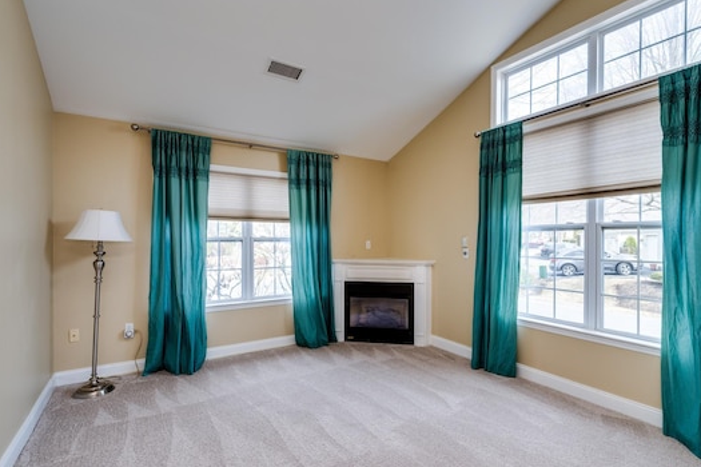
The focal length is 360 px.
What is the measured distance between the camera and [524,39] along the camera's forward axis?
3383 mm

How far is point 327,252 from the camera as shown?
4.49 metres

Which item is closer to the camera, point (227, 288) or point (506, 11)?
point (506, 11)

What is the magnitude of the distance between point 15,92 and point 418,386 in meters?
3.51

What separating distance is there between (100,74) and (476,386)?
4095 mm

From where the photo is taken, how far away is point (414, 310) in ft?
14.2

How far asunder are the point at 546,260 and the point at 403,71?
2.26 meters

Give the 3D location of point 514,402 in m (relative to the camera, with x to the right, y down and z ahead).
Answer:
(1.32, 1.36, 2.79)

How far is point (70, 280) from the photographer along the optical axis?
3342 mm

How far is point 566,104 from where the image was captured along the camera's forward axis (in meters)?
2.92

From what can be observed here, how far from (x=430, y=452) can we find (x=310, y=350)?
2249mm

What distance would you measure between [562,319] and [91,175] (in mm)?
4457

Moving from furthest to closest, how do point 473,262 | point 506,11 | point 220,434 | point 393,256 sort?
point 393,256 → point 473,262 → point 506,11 → point 220,434

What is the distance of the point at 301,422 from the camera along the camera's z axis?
2.56m

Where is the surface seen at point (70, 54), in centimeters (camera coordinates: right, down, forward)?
(-210, -135, 285)

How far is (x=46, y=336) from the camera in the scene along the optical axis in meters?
3.05

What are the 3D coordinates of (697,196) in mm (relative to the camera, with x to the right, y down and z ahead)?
(2187, -230, 2140)

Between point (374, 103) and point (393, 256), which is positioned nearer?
point (374, 103)

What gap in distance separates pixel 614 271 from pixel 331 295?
2960 millimetres

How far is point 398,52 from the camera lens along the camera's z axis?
10.7 feet

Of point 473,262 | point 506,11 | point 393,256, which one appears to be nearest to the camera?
point 506,11

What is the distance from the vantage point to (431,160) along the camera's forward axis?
4.39m

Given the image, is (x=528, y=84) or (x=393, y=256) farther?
(x=393, y=256)
